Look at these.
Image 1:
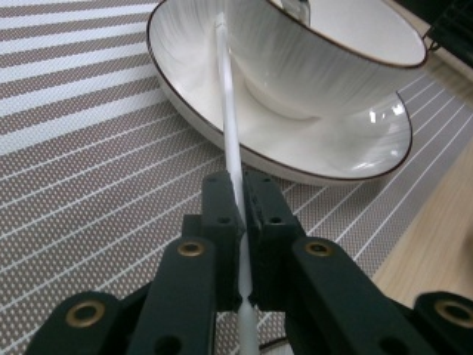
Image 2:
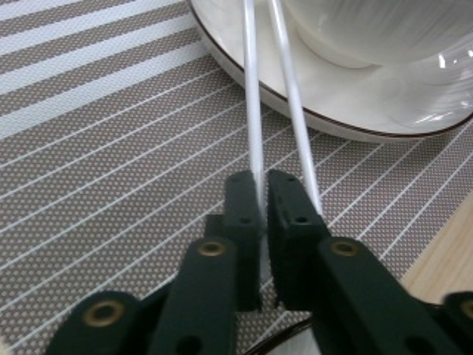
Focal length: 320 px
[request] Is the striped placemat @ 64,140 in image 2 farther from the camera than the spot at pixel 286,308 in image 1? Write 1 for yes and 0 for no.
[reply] 1
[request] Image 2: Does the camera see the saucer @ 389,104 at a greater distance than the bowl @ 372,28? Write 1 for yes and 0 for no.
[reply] 1
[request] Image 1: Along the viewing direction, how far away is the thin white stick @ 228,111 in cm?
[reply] 15.9 cm
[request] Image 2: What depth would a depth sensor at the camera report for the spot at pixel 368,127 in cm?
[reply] 17.0 cm
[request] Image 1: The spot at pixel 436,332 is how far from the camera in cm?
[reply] 5.4 cm
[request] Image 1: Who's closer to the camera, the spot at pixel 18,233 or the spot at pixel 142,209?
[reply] the spot at pixel 18,233
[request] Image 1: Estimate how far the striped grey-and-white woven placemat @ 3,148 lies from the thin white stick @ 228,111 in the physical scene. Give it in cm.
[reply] 10.6 cm
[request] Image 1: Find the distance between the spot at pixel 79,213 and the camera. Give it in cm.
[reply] 13.3 cm
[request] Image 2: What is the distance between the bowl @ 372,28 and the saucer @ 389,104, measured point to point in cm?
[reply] 6.0 cm
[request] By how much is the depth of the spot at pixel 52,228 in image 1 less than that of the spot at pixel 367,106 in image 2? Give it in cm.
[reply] 5.6 cm
